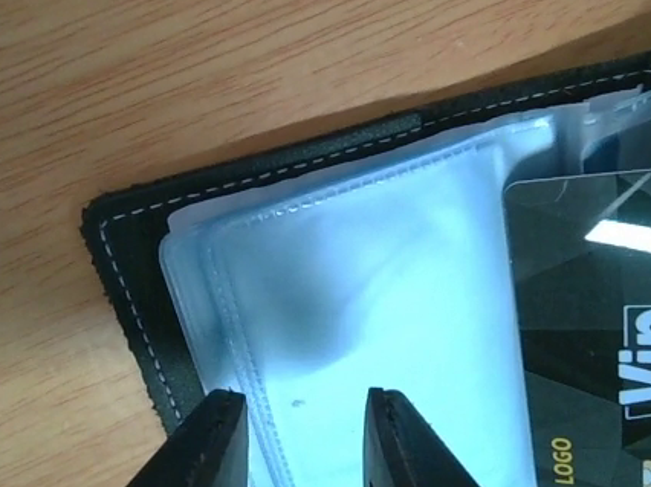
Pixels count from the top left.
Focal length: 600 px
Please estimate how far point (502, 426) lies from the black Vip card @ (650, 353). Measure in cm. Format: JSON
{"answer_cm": 3.5}
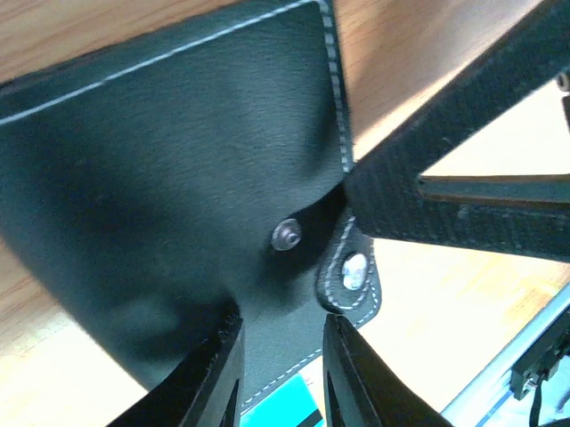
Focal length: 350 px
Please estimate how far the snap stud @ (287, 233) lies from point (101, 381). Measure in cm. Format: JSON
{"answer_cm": 6.9}
